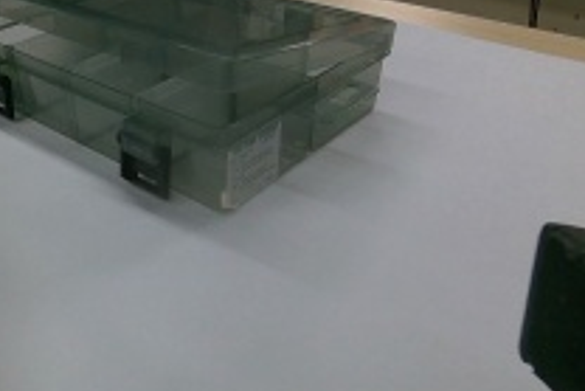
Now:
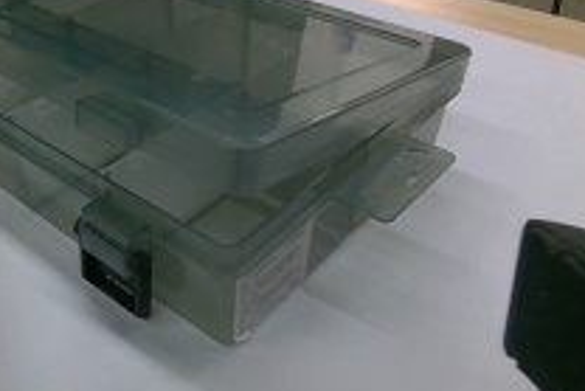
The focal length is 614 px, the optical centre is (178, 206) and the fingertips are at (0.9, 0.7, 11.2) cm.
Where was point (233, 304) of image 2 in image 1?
[226, 173]
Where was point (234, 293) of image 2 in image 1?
[226, 165]
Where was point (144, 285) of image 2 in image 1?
[166, 171]
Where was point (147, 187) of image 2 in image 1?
[168, 103]
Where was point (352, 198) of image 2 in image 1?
[310, 113]
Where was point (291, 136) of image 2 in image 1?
[266, 55]
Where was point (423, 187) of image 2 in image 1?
[362, 112]
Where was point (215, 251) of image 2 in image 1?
[212, 133]
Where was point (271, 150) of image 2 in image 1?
[252, 62]
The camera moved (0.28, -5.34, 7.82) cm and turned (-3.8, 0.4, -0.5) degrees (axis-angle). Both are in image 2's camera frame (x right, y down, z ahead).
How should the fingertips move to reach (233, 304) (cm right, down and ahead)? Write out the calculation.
In image 1: (226, 173)
Lens distortion: small
With the camera's turn undone = (226, 173) rotated by (3.8, -0.4, 0.5) degrees = (222, 132)
Disparity in y = 132 - 304 = -172 px
Pixels from centre = 132 - 206 = -74 px
Depth = (focal length * move down - pixels from centre * move ahead) / disparity = (614 * (-5.34) - (-74) * 7.82) / (-172) = (-3278.76 - (-578.68)) / (-172) = -2700.08 / (-172) = 15.7 cm
Right of the camera = (x - centre x) * depth / focal length = (233 - 178) * 15.7 / 614 = 1.4 cm
Down from the camera = (y - centre y) * depth / focal length = (304 - 206) * 15.7 / 614 = 2.5 cm
Offset = (right, down, depth) - fingertips = (1.4, 2.5, 15.7) - (0.9, 0.7, 11.2) = (0.5, 1.8, 4.5) cm
Between the fingers? no
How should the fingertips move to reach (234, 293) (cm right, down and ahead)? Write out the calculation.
In image 1: (226, 165)
Lens distortion: small
With the camera's turn undone = (226, 165) rotated by (3.8, -0.4, 0.5) degrees = (223, 124)
Disparity in y = 124 - 293 = -169 px
Pixels from centre = 124 - 206 = -82 px
Depth = (focal length * move down - pixels from centre * move ahead) / disparity = (614 * (-5.34) - (-82) * 7.82) / (-169) = (-3278.76 - (-641.24)) / (-169) = -2637.52 / (-169) = 15.6 cm
Right of the camera = (x - centre x) * depth / focal length = (234 - 178) * 15.6 / 614 = 1.4 cm
Down from the camera = (y - centre y) * depth / focal length = (293 - 206) * 15.6 / 614 = 2.2 cm
Offset = (right, down, depth) - fingertips = (1.4, 2.2, 15.6) - (0.9, 0.7, 11.2) = (0.5, 1.5, 4.4) cm
Between the fingers? no
